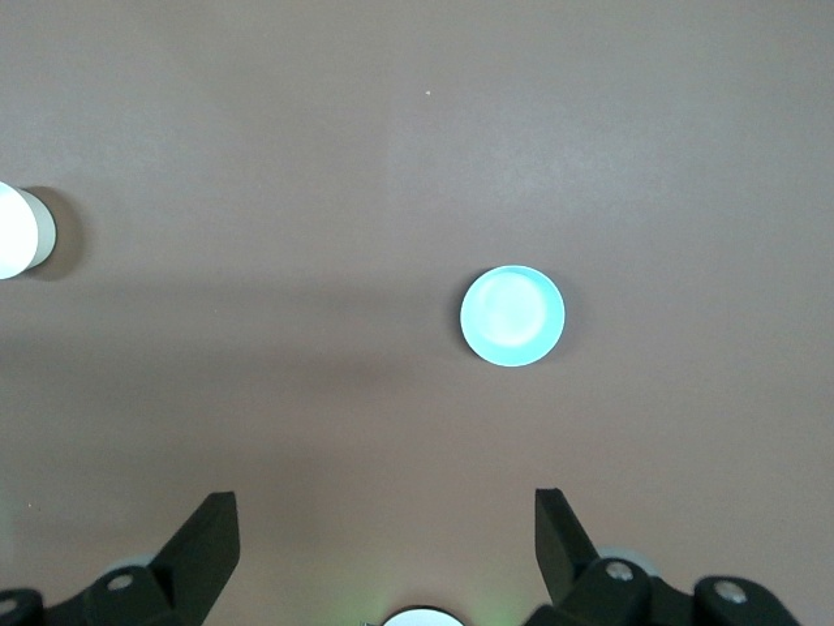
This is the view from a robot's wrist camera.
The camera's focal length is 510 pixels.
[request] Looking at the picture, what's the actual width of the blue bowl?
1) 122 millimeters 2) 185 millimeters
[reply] 1
